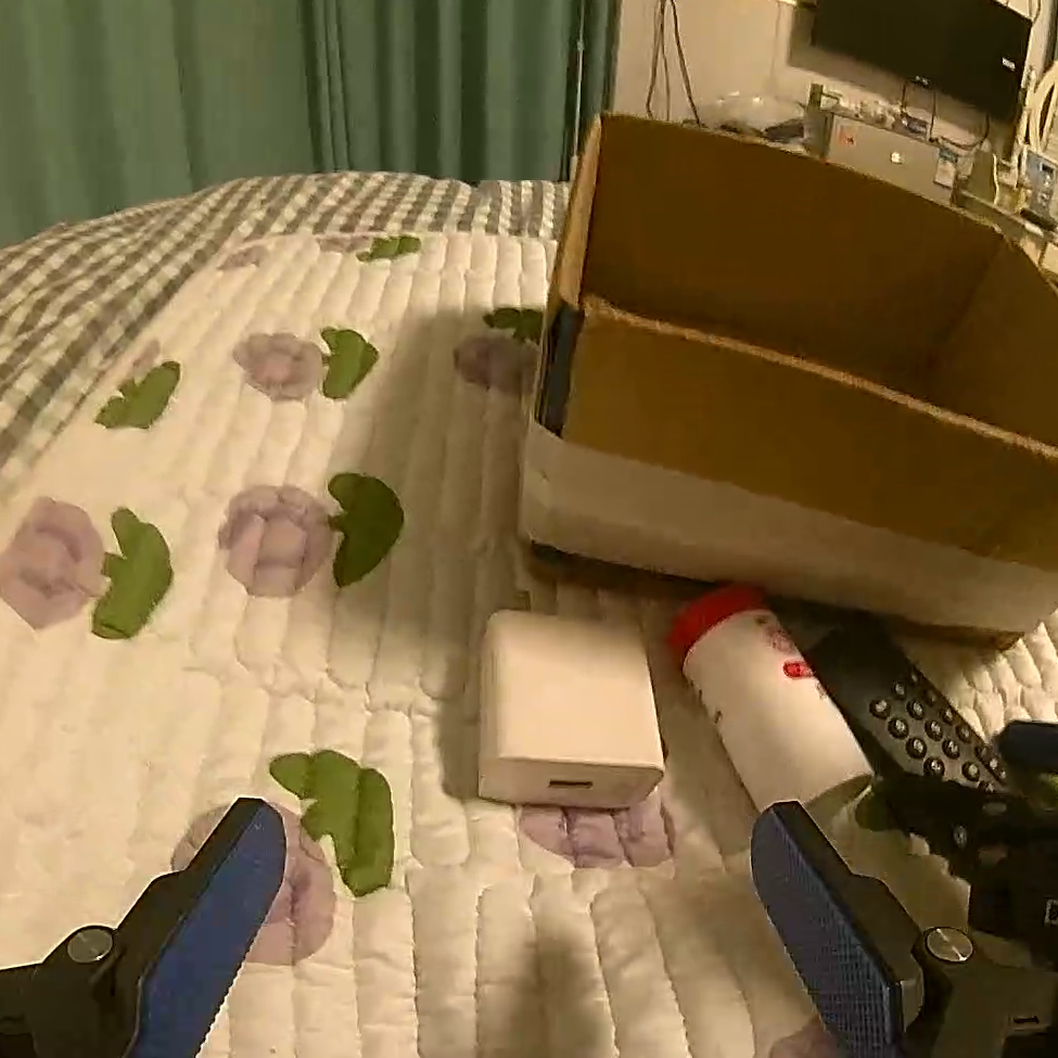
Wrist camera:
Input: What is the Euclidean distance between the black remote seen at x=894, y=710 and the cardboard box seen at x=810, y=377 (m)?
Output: roughly 0.118 meters
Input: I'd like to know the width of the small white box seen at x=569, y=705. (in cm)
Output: It measures about 5.0 centimeters.
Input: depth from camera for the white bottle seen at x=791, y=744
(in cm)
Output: 17.5 centimeters from the camera.
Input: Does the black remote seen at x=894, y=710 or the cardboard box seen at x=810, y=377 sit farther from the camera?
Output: I'd go with the black remote.
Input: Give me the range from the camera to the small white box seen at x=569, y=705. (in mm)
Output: That's 183 millimeters.
